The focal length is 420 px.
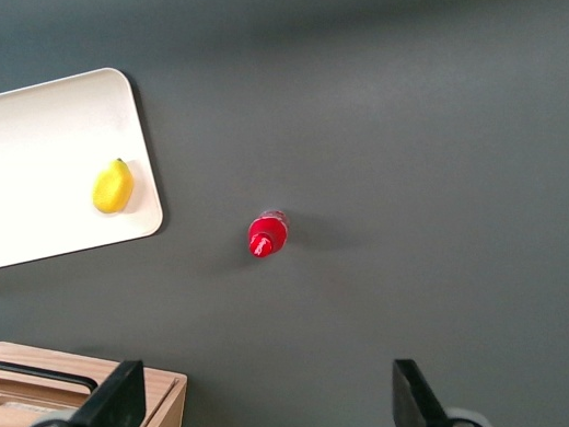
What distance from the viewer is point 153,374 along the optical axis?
2.309ft

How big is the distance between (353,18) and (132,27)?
0.33 m

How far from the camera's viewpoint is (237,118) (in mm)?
655

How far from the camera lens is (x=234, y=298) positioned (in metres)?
0.69

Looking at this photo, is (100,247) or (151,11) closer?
(151,11)

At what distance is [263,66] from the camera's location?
645 millimetres

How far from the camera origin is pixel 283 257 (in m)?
0.68

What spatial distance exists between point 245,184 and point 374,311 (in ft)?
0.96

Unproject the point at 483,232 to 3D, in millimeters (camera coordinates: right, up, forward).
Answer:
(315, -31, 662)

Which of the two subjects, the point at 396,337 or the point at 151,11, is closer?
the point at 151,11

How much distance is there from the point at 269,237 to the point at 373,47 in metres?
0.33

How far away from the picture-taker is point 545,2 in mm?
617

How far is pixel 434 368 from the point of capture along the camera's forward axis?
690mm

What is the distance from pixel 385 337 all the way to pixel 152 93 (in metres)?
0.54

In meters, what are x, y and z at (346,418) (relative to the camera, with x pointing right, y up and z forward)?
(0.105, -0.349, 0.705)

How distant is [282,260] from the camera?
2.223 feet
